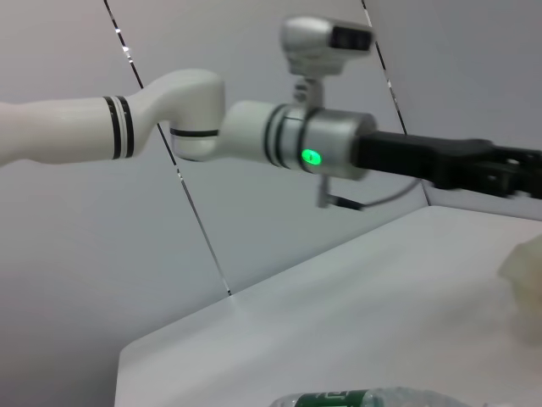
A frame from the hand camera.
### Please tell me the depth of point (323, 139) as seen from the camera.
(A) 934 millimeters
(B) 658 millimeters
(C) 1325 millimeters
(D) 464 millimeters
(D)

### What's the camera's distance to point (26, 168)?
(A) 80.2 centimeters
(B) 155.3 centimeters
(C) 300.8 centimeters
(A)

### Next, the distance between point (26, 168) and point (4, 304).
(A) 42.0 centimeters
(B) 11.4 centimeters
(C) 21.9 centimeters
(C)

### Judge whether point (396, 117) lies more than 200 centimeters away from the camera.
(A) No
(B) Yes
(A)

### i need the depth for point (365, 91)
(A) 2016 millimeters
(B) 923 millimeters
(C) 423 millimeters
(B)

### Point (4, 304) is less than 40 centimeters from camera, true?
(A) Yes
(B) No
(B)

